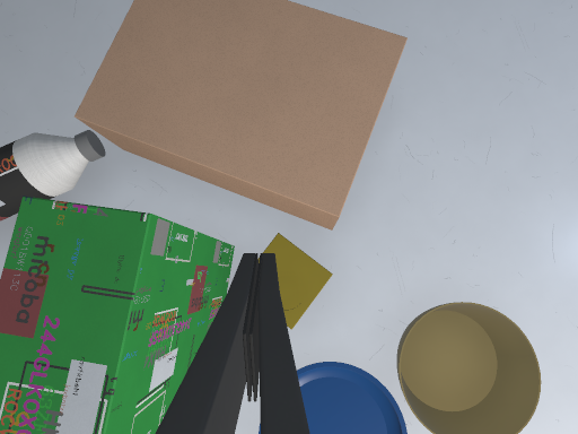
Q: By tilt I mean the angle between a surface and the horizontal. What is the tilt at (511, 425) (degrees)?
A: 82
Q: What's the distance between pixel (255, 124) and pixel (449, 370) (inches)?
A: 12
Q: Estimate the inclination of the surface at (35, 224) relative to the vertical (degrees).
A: 90
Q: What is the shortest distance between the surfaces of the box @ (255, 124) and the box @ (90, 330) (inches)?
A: 2
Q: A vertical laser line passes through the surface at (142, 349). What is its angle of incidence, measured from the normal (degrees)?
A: 90
